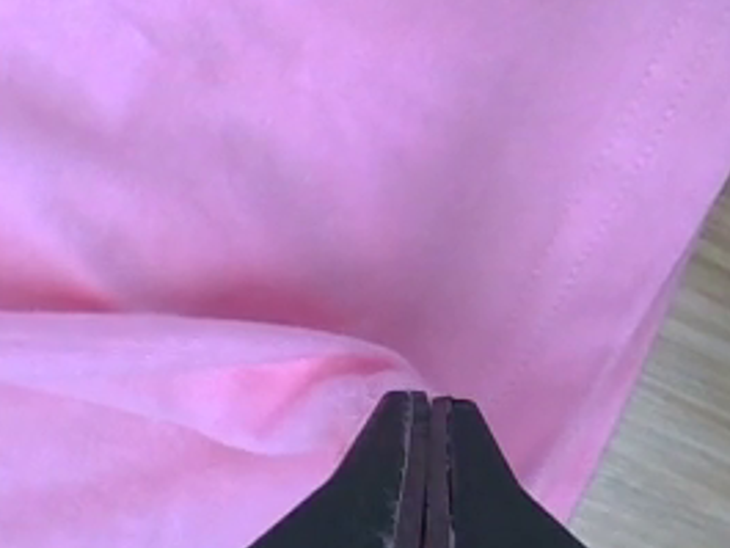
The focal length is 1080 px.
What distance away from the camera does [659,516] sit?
0.21m

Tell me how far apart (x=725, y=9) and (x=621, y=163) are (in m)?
0.04

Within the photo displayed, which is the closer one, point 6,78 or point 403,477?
point 403,477

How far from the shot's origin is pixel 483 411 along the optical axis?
0.21 meters

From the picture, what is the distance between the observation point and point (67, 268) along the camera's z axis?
0.674 feet

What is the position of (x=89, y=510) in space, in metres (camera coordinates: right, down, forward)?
(-0.053, 0.046, 0.214)

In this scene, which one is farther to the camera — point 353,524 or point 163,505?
point 163,505

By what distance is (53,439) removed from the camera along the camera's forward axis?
21.3cm

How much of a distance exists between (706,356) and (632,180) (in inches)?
1.54

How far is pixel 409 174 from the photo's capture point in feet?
0.67

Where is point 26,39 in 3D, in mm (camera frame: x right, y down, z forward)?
(-61, -42, 200)

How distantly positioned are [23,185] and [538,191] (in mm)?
95

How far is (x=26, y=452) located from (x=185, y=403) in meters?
0.03

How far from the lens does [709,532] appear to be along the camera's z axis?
0.708 ft

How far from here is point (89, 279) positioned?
0.676 ft

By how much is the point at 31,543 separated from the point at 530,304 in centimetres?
10.8

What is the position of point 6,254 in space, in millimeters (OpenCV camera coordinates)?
(-66, -4, 205)

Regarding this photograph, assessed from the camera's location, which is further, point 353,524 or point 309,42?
point 309,42

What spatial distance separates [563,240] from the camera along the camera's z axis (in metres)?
0.20

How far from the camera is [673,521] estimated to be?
0.707 ft
